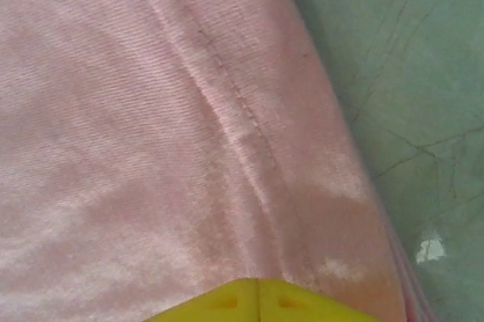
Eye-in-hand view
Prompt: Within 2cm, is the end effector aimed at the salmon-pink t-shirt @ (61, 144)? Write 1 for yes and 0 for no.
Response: 0

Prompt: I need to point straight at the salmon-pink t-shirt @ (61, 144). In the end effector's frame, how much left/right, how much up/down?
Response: left: 4.5cm; up: 2.4cm

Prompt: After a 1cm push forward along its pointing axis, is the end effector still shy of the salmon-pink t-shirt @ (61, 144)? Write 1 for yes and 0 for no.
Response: 1

